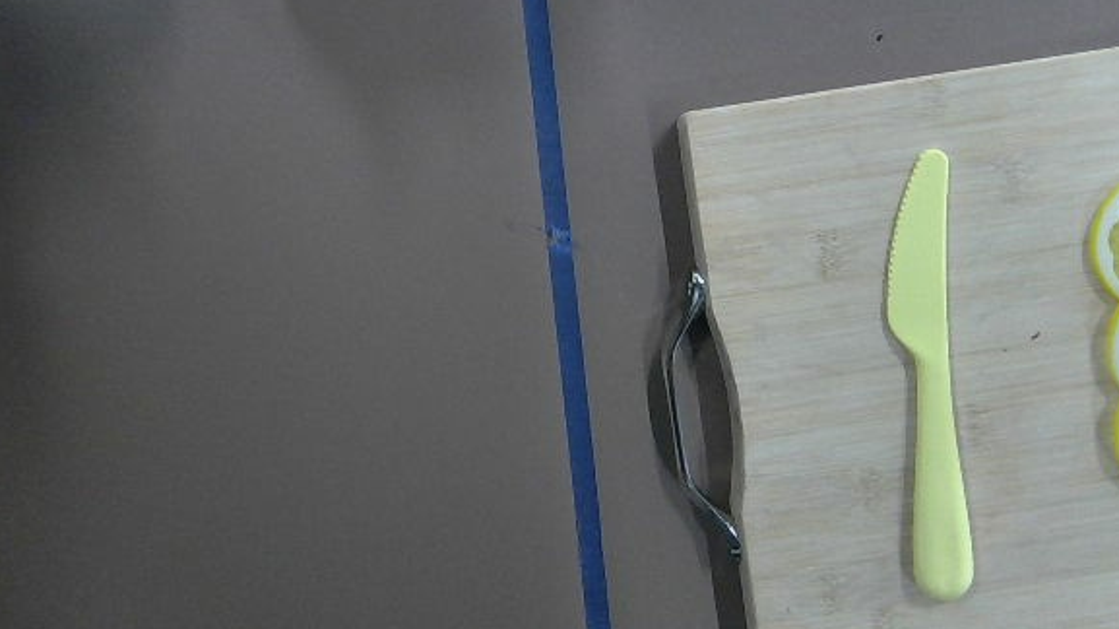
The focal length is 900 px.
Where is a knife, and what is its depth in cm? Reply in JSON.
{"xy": [918, 247], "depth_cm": 35.3}
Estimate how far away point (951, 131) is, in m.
0.35
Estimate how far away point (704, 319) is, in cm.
36.5
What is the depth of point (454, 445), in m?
0.37
